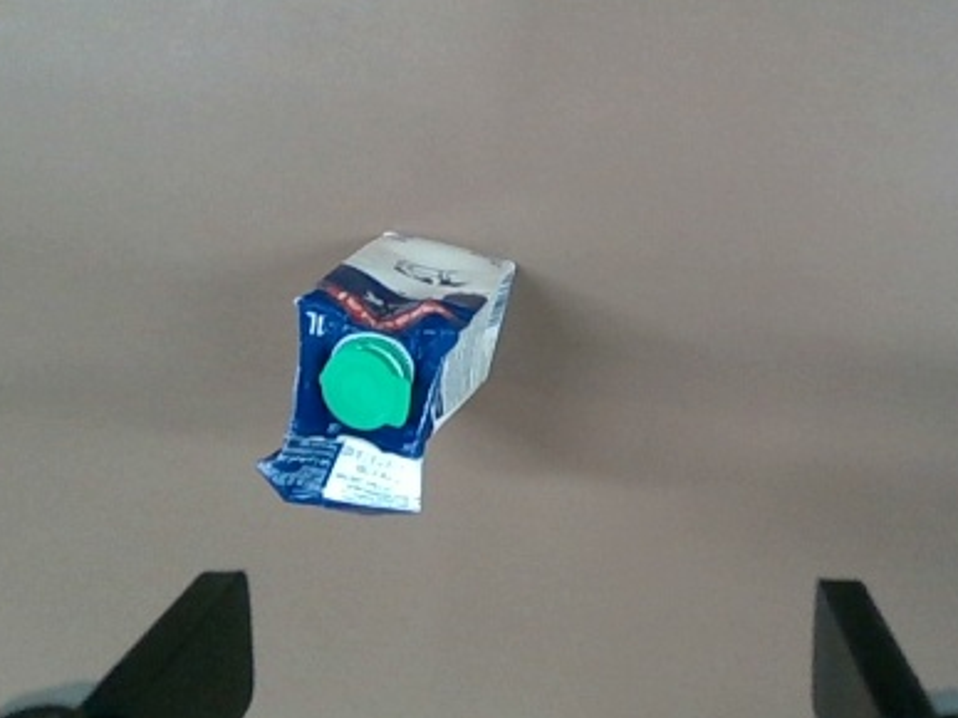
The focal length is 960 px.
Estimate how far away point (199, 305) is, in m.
0.541
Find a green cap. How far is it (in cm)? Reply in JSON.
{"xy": [365, 380], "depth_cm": 34.3}
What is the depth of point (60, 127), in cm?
52.6
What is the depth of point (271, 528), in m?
0.559
